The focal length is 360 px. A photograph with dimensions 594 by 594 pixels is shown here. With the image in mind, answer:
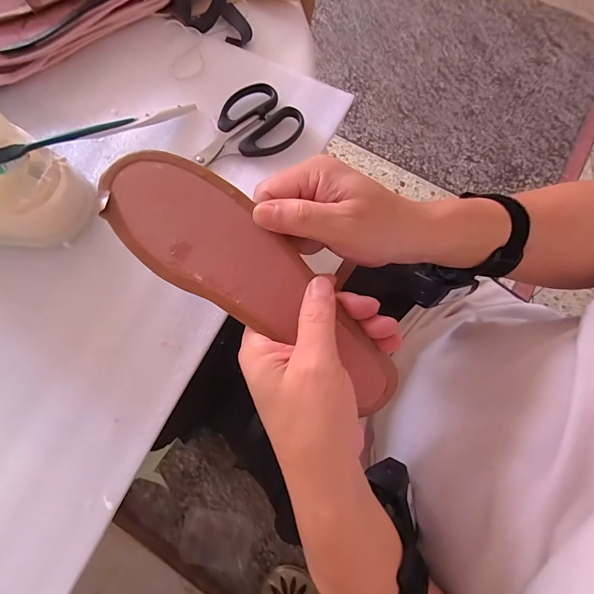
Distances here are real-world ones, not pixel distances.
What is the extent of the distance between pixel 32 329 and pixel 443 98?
4.650ft

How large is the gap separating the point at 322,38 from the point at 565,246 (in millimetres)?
1339

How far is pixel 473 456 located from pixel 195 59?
1.485ft

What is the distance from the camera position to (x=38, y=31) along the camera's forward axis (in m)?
0.316

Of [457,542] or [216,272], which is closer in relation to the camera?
[216,272]

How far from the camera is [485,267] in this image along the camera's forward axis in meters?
0.324

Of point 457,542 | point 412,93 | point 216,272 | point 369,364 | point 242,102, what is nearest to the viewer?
point 216,272

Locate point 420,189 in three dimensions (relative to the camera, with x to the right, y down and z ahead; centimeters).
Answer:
(37.8, -34.1, 116.2)

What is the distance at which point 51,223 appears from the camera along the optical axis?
0.281m

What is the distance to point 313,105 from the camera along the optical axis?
36.4cm

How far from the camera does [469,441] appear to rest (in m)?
0.294

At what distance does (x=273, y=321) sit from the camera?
23.9 cm

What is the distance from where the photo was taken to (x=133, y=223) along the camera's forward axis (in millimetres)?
227

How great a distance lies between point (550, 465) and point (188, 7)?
0.559m

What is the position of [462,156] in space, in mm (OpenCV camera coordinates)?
(530, -463, 1215)

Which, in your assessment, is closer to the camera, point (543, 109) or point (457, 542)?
point (457, 542)

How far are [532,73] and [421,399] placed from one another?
1.520m

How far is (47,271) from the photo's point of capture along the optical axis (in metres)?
0.286

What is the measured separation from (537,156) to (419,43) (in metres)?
0.577

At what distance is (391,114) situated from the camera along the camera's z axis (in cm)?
123.6

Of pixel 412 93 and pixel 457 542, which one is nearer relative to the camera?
pixel 457 542

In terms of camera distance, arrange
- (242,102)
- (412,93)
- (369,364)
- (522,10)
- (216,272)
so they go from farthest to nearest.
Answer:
(522,10), (412,93), (242,102), (369,364), (216,272)

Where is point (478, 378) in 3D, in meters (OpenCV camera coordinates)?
(0.147, 0.066, 0.317)
